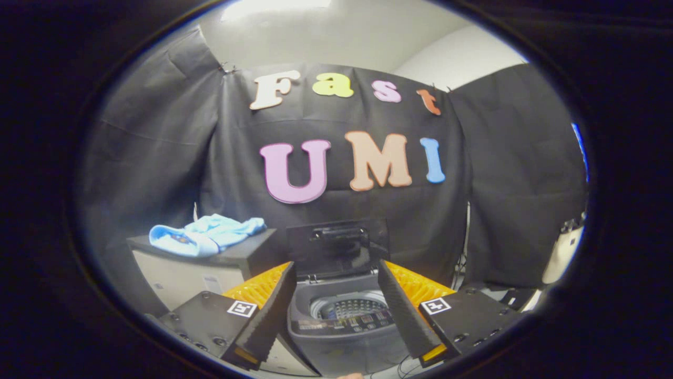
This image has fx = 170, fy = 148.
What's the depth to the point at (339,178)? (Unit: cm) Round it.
Depth: 74 centimeters.
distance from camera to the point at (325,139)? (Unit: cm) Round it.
74 centimeters from the camera.
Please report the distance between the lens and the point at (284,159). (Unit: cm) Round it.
I'd estimate 71 centimeters.
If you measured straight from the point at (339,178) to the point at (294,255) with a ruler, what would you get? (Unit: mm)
Just about 409 millimeters.
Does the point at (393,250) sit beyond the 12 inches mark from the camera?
yes
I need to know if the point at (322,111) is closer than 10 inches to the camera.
no
